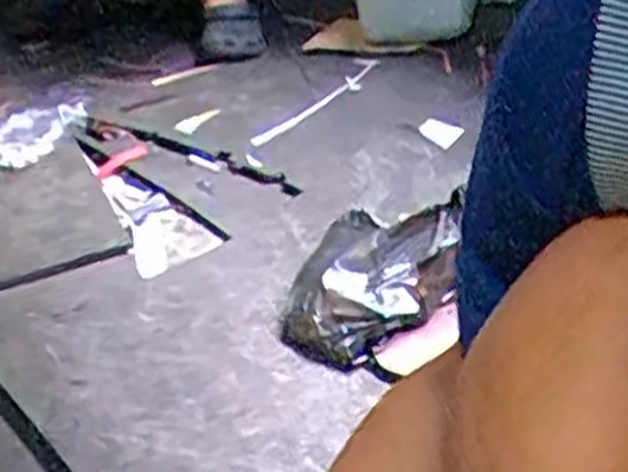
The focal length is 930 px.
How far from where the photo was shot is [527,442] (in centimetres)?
24.8

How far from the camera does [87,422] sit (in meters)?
0.839

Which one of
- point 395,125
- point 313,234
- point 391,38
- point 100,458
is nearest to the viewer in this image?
point 100,458

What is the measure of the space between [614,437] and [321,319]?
2.254 feet

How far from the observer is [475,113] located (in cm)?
124.2

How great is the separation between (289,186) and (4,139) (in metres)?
0.418

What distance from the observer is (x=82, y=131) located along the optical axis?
1.274 m

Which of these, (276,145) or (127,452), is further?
(276,145)

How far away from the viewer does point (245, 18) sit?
1529mm

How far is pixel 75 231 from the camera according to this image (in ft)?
3.606

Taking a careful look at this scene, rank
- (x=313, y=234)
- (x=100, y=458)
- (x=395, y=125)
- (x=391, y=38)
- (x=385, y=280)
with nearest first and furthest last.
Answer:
(x=100, y=458), (x=385, y=280), (x=313, y=234), (x=395, y=125), (x=391, y=38)

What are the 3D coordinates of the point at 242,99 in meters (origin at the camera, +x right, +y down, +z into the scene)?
(-0.105, -0.201, 1.373)

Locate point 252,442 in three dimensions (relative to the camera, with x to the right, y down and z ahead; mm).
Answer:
(-55, 186, 837)

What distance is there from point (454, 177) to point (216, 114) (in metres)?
0.364

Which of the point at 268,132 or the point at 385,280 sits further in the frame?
the point at 268,132

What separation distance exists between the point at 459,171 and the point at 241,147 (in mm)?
281

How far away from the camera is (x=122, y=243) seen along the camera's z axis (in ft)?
3.569

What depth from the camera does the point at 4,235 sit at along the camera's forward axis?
1114mm

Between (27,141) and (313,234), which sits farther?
(27,141)

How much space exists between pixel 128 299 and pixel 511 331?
759 mm

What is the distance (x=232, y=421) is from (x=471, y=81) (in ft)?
2.034

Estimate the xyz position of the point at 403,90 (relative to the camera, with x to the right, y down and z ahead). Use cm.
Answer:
(12.1, -19.7, 125.4)

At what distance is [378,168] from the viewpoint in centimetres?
111.4
